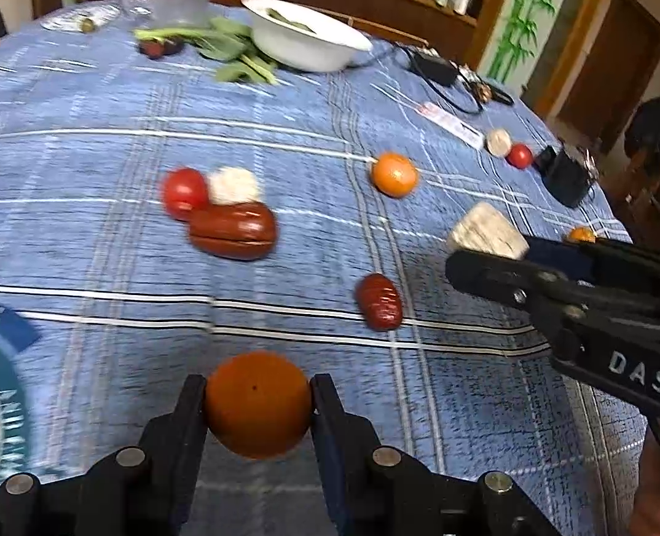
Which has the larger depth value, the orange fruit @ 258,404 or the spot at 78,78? spot at 78,78
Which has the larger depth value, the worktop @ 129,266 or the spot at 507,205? spot at 507,205
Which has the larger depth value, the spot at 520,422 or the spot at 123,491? spot at 520,422
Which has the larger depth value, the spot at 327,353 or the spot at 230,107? spot at 230,107
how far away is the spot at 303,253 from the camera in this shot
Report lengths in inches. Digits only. 8.3
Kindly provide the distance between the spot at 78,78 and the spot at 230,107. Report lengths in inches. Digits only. 6.7
